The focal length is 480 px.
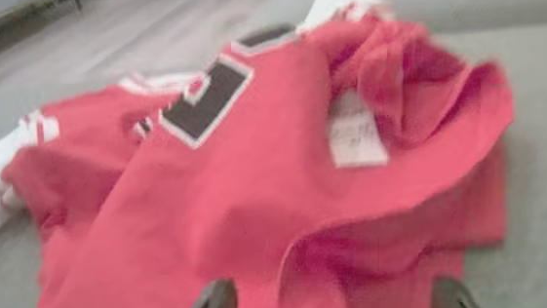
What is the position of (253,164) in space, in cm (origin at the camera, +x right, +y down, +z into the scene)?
(-0.8, 0.4, 18.5)

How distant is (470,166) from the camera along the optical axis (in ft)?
0.60

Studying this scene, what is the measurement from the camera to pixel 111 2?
10.501 feet

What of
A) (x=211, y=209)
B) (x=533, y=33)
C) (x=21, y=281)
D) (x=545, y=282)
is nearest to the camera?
(x=545, y=282)

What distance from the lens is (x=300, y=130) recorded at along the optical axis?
0.19m

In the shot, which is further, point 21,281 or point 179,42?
point 179,42

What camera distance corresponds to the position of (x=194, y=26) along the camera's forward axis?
225.1 cm

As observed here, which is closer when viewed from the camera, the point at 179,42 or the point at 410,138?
the point at 410,138

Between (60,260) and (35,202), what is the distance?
42 millimetres

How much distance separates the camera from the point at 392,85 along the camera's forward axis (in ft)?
0.75

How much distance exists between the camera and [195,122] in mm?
224

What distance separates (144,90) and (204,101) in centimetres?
16.6

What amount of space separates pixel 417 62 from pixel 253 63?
3.21 inches

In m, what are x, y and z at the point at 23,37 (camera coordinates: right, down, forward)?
(-1.295, -0.588, 2.809)

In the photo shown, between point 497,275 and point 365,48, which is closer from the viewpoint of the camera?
point 497,275

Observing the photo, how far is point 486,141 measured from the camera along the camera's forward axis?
0.19 m

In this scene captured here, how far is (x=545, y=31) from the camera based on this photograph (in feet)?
1.16

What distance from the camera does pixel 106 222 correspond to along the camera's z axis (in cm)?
19.0

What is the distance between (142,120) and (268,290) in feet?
0.51

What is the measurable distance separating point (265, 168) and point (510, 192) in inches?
3.98

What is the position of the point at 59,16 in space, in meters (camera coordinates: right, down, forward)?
(-1.222, -0.773, 3.113)

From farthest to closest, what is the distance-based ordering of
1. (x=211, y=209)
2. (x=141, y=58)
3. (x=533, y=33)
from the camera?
(x=141, y=58), (x=533, y=33), (x=211, y=209)

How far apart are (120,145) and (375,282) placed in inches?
6.41
